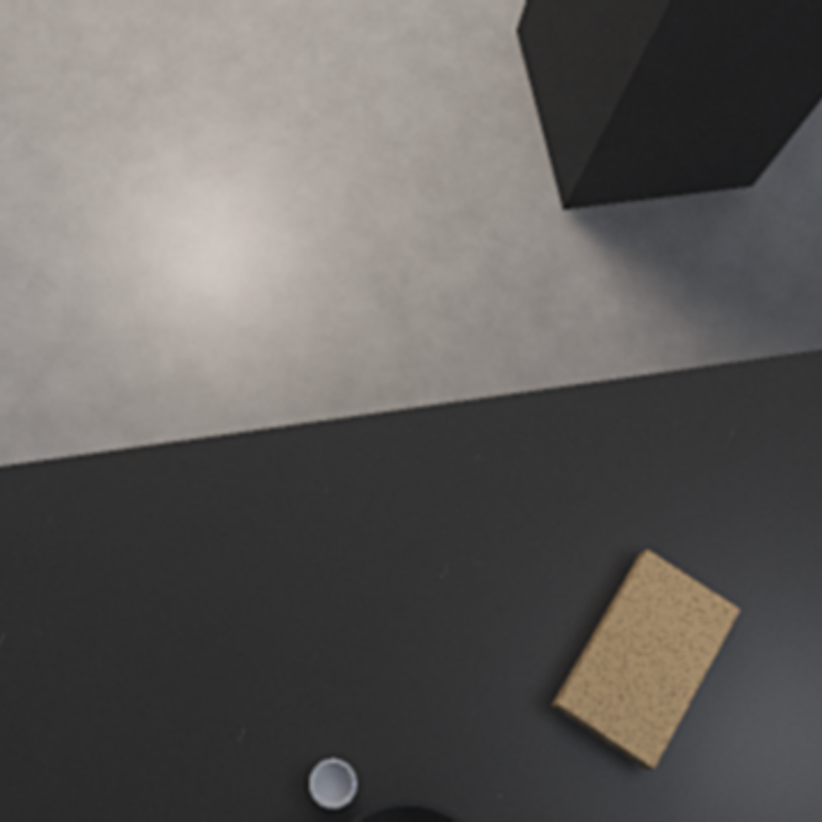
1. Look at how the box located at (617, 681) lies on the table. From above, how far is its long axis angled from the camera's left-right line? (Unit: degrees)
57°.
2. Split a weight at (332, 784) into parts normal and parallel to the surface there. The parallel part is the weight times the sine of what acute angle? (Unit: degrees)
0°.
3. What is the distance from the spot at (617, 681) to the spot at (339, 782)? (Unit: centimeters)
22.8 cm.
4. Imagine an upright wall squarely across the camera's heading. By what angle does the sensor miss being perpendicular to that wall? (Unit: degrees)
20°.
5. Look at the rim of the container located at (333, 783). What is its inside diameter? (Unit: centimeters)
3.0 cm.
